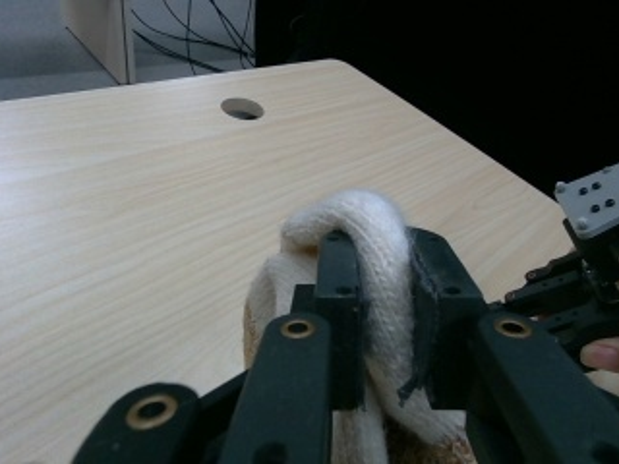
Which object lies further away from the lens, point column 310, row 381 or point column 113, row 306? Point column 113, row 306 is the more distant one.
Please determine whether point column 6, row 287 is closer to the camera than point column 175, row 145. Yes.
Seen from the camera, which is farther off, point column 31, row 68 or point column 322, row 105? I think point column 31, row 68.
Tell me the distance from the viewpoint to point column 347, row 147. Roughly 48.2 centimeters.
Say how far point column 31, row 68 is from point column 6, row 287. Around 162.4 centimeters.
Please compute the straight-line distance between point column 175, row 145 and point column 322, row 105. Straight line: 21.1 centimeters.
